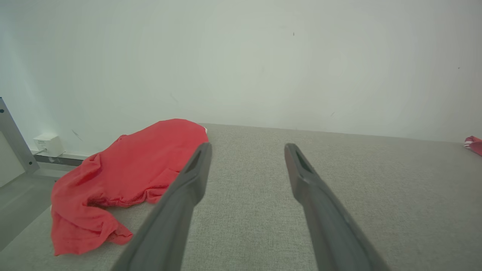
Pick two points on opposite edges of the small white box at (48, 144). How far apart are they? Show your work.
True size: about 11.0 cm
Edge pixels: (44, 133), (53, 156)
Size in pixels = sqrt((53 - 44)^2 + (156 - 133)^2) = 25 px
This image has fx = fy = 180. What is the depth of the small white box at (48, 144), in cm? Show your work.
Distance = focal length * true size / size in pixels = 180 * 11.0 / 25 = 79.2 cm
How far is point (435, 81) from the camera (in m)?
0.571
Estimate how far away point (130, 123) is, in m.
0.730
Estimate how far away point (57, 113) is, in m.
0.737
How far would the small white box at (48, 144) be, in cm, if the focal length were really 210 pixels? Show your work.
Distance = focal length * true size / size in pixels = 210 * 11.0 / 25 = 92.4 cm
